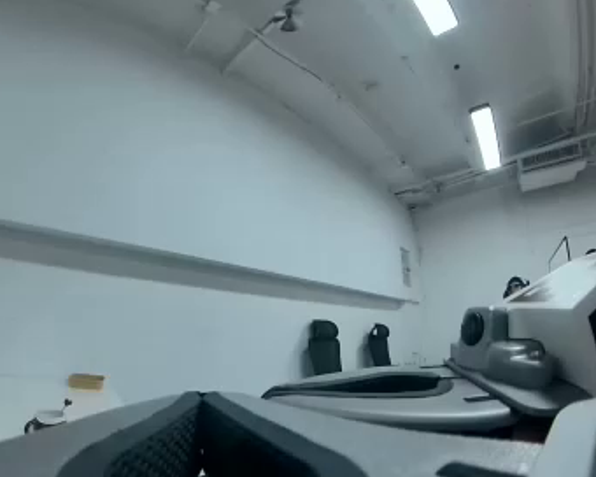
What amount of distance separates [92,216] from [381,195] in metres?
3.658

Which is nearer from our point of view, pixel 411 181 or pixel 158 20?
pixel 158 20

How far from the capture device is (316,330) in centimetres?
231.2

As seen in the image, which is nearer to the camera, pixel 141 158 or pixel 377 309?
pixel 141 158

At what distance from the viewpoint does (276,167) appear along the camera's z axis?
2205 millimetres

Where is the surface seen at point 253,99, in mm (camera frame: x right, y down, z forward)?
(-329, -1241, 2238)

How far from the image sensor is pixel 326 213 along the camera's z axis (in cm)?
264.5

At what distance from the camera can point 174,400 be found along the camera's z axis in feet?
0.268

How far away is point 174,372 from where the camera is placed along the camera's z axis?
1.290 m

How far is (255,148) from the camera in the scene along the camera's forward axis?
206.9cm

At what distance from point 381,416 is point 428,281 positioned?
4.949 metres

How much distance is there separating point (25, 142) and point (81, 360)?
3.798 ft

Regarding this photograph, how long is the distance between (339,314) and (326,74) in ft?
7.741

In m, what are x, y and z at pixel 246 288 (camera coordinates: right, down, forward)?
(-0.357, 0.358, 1.861)

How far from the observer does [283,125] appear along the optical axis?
8.086 feet

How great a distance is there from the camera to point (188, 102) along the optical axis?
1660 mm

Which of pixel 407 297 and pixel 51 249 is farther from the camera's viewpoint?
pixel 407 297

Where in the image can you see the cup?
(46,421)
